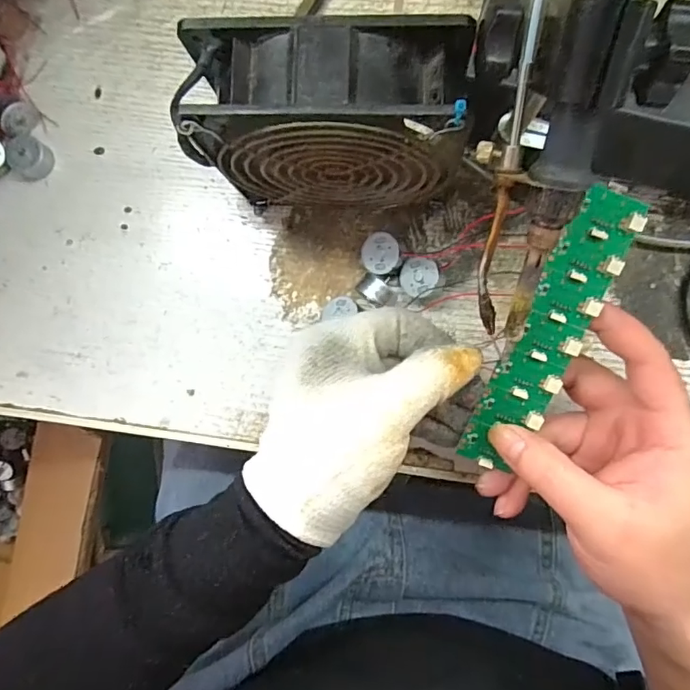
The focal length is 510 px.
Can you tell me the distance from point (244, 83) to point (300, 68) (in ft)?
0.086

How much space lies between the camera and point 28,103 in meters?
0.322

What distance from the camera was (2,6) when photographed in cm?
31.9

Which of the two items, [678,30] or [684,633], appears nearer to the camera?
[678,30]

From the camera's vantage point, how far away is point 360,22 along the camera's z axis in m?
0.196

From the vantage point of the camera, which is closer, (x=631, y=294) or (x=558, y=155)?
(x=558, y=155)

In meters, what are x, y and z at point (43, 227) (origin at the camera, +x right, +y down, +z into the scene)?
(-0.191, -0.074, 0.325)

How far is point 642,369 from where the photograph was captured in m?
0.222

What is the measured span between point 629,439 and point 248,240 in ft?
0.777

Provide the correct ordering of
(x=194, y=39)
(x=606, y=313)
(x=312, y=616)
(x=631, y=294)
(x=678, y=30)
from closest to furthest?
(x=678, y=30), (x=194, y=39), (x=606, y=313), (x=631, y=294), (x=312, y=616)

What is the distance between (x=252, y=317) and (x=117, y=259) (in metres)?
0.094

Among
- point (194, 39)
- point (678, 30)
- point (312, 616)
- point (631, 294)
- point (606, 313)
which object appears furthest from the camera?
point (312, 616)

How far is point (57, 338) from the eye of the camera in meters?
0.322

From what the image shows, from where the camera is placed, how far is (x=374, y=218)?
311 millimetres

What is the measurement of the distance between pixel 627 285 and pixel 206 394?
0.859 feet

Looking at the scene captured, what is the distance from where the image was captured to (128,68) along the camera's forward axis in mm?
330

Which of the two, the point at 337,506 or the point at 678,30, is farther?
the point at 337,506

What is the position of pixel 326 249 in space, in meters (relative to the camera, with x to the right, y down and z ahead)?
(-0.012, -0.060, 0.316)

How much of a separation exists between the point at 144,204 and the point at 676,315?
1.091ft

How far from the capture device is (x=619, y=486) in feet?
0.731

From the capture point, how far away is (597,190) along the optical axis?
0.215 meters

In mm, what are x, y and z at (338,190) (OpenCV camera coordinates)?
(-4, -84, 275)

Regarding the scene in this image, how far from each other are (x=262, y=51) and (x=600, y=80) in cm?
12.9
